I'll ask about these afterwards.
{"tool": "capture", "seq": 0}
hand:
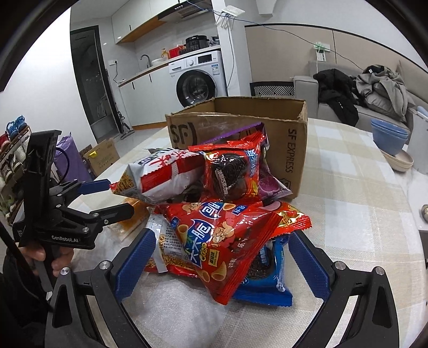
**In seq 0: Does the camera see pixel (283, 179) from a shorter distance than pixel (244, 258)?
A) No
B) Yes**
A

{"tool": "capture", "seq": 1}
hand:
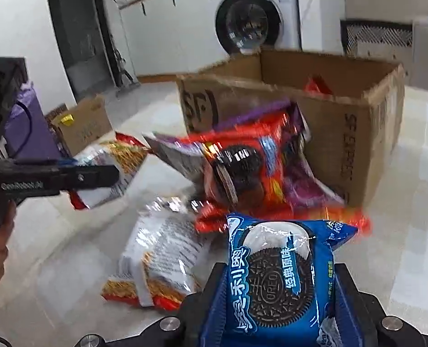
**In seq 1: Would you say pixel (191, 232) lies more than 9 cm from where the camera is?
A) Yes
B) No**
A

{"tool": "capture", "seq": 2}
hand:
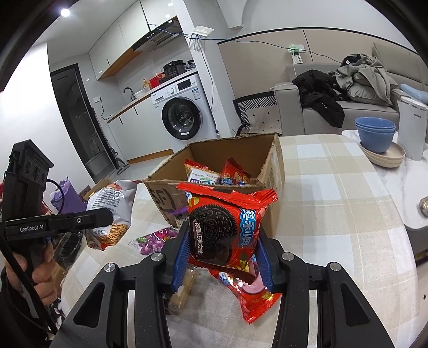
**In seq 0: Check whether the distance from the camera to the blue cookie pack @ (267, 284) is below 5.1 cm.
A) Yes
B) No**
B

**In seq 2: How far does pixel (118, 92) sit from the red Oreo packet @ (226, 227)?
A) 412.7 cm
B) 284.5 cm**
A

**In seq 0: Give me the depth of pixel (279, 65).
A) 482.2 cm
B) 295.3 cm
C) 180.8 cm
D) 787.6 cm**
C

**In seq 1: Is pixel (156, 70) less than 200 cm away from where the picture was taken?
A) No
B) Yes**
A

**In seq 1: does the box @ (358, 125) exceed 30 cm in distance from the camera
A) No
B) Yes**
A

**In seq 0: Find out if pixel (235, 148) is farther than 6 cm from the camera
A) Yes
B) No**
A

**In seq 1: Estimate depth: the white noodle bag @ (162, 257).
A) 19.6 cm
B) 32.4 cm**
A

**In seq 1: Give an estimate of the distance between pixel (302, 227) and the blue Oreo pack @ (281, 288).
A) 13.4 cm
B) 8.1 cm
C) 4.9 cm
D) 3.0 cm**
D

